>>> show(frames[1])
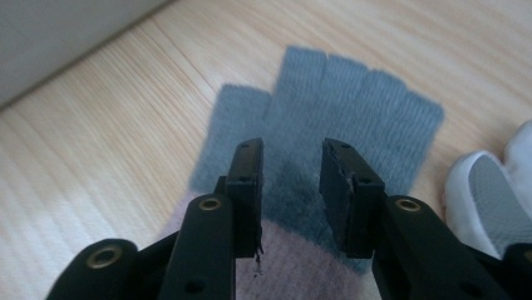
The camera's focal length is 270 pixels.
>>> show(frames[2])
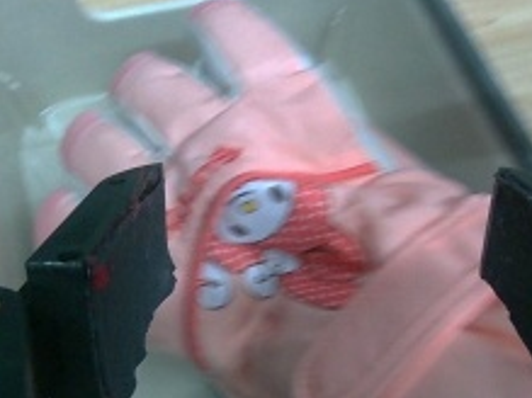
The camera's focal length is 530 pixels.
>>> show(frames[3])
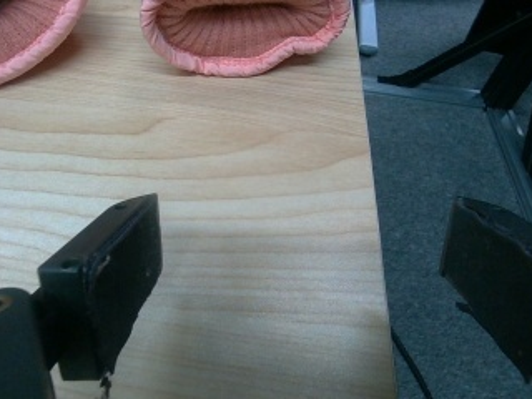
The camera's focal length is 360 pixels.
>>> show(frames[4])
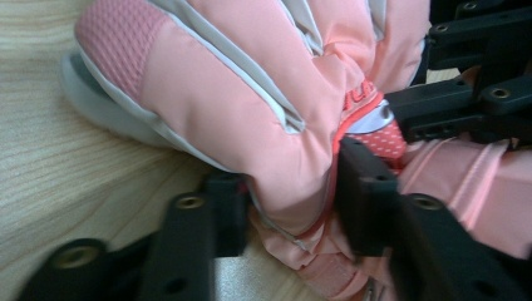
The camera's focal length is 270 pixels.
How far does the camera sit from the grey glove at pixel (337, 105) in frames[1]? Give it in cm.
14.4
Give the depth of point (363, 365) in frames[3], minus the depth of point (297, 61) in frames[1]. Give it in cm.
-5.1
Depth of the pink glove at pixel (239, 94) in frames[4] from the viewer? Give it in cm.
7.3
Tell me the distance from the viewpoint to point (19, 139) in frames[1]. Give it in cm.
14.6
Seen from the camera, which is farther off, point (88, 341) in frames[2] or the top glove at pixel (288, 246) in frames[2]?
top glove at pixel (288, 246) in frames[2]
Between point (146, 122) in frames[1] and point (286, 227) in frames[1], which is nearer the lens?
point (286, 227) in frames[1]
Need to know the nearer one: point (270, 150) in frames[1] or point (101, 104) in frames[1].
point (270, 150) in frames[1]
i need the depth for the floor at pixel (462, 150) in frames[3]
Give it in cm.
102.9
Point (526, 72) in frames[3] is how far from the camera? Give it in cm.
104.5
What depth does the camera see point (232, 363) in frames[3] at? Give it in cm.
10.5
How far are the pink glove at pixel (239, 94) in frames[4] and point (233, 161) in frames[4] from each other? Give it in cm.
1.9
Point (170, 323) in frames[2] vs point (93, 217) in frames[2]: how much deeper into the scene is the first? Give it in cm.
7.3
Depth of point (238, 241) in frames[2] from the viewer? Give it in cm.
14.5
